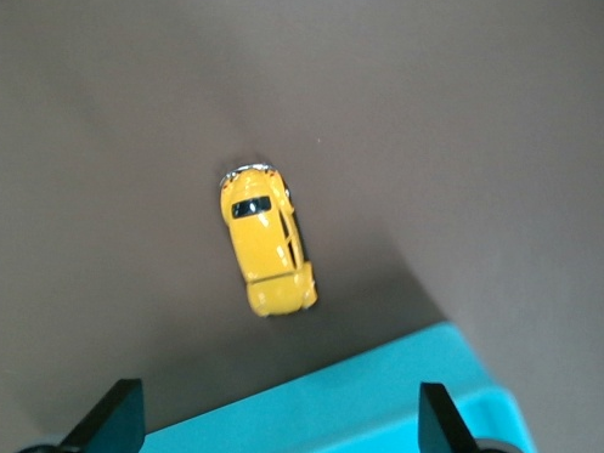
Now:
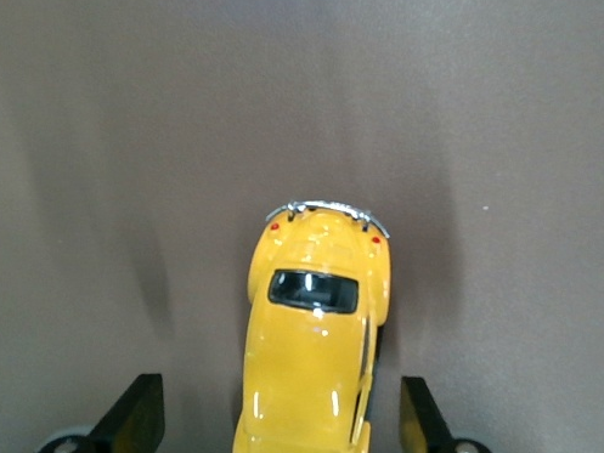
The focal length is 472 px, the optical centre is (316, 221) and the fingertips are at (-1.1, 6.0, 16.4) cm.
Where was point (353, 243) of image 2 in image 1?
[262, 180]
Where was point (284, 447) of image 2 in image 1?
[270, 285]
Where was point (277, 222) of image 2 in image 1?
[225, 184]
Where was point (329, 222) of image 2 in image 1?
[249, 175]
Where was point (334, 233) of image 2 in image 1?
[252, 179]
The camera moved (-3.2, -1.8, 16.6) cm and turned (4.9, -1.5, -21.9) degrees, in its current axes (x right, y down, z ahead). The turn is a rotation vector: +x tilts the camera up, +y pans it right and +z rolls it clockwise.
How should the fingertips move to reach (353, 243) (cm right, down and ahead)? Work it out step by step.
In image 1: (262, 180)
Lens distortion: small
Corrected for the turn = (262, 180) rotated by (-4.9, 1.5, 21.9) degrees = (286, 205)
Shift in x = 286 - 353 = -67 px
Pixels from centre = 286 - 316 = -30 px
Depth = (focal length × move right - pixels from centre × move ahead) / shift = (472 × (-3.2) - (-30) × 16.6) / (-67) = (-1510.4 - (-498)) / (-67) = -1012.4 / (-67) = 15.1 cm
Right of the camera = (x - centre x) × depth / focal length = (353 - 316) × 15.1 / 472 = 1.2 cm
Down from the camera = (y - centre y) × depth / focal length = (243 - 221) × 15.1 / 472 = 0.7 cm
Offset = (right, down, depth) - fingertips = (1.2, 0.7, 15.1) - (-1.1, 6.0, 16.4) = (2.3, -5.3, -1.3) cm
Between the fingers? no
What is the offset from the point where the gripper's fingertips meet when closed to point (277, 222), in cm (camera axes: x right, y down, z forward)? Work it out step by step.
In image 1: (225, 184)
Lens distortion: small
Corrected for the turn = (225, 184) rotated by (-4.9, 1.5, 21.9) degrees = (251, 195)
Shift in y = 195 - 222 = -27 px
Pixels from centre = 195 - 221 = -26 px
Depth = (focal length × move down - pixels from centre × move ahead) / shift = (472 × (-1.8) - (-26) × 16.6) / (-27) = (-849.6 - (-431.6)) / (-27) = -418 / (-27) = 15.5 cm
Right of the camera = (x - centre x) × depth / focal length = (277 - 316) × 15.5 / 472 = -1.3 cm
Down from the camera = (y - centre y) × depth / focal length = (222 - 221) × 15.5 / 472 = 0.0 cm
Offset = (right, down, depth) - fingertips = (-1.3, 0.0, 15.5) - (-1.1, 6.0, 16.4) = (-0.2, -6.0, -0.9) cm
Between the fingers? no
